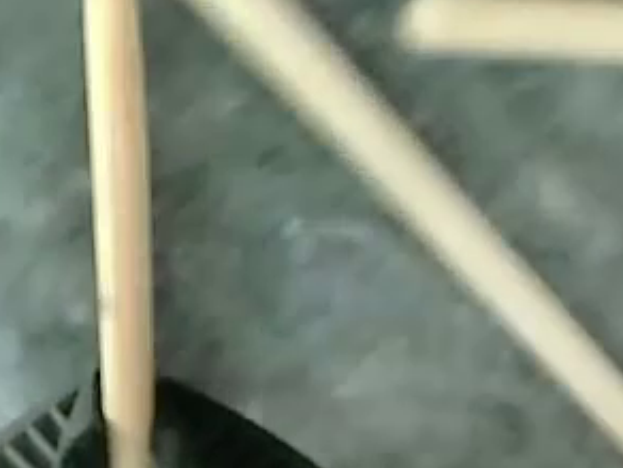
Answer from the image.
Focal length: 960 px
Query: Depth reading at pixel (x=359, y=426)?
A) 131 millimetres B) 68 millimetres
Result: A)
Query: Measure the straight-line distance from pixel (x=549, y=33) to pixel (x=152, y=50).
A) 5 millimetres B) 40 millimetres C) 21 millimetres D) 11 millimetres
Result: B)
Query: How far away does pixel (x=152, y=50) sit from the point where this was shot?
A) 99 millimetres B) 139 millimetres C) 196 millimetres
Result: A)
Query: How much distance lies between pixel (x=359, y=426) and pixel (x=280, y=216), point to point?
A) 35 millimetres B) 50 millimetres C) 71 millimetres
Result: A)
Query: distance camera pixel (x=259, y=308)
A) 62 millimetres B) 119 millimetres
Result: B)
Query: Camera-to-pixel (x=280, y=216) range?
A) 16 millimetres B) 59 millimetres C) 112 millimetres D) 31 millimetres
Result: C)
